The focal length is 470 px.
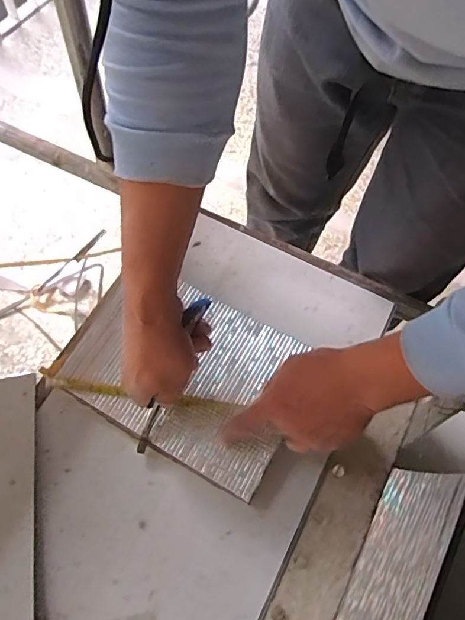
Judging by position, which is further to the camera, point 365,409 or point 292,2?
point 292,2

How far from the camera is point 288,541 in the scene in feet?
1.578

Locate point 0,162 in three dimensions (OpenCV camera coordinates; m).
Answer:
(-0.651, -0.415, 1.328)

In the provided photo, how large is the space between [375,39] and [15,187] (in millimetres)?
1149

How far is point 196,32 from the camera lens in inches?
11.99

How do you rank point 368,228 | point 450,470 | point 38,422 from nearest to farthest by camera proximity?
point 38,422
point 368,228
point 450,470

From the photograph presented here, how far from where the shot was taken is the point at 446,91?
1.374ft

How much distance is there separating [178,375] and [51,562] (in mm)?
243

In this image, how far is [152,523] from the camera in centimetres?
49.2

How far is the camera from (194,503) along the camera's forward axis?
1.631 ft

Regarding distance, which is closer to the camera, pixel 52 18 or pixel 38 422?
pixel 38 422

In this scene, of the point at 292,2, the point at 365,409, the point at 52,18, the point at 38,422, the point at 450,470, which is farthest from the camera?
the point at 52,18

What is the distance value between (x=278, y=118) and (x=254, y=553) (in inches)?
19.21

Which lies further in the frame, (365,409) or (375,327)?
(375,327)

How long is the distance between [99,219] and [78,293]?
0.718 ft

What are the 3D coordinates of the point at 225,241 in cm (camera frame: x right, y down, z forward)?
(-0.9, -9.2, 62.9)

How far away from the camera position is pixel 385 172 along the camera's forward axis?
1.785ft

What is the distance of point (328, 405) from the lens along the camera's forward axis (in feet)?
1.391

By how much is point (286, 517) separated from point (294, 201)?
41.3 cm

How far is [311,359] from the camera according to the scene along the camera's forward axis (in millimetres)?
433

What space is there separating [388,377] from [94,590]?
35.3 cm

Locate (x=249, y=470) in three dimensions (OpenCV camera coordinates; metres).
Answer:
(0.018, 0.167, 0.490)

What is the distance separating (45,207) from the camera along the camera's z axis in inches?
50.10
